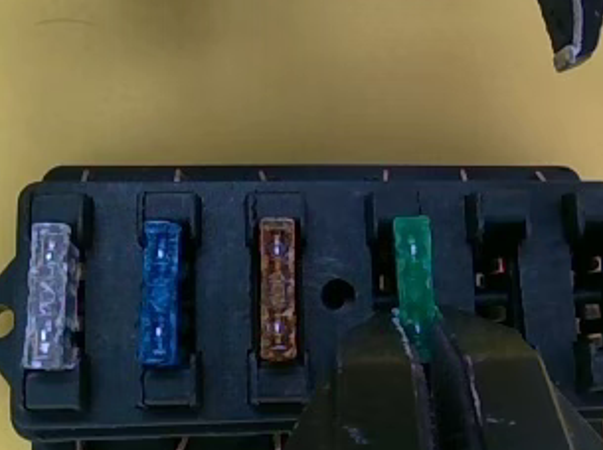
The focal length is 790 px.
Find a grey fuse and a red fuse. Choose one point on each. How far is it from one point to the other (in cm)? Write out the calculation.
Grey fuse: at (52, 350), depth ≈ 10.2 cm
Red fuse: at (279, 330), depth ≈ 10.7 cm
Difference across the image ≈ 2.9 cm
Depth difference = 10.7 - 10.2 = 0.5 cm
Total distance = sqrt(difference across the image^2 + depth difference^2) = sqrt(2.9^2 + 0.5^2) = 2.9 cm
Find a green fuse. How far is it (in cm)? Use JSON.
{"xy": [412, 231], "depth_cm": 10.9}
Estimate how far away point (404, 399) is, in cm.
7.3
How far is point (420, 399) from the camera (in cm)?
7.4
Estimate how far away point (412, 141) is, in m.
0.142
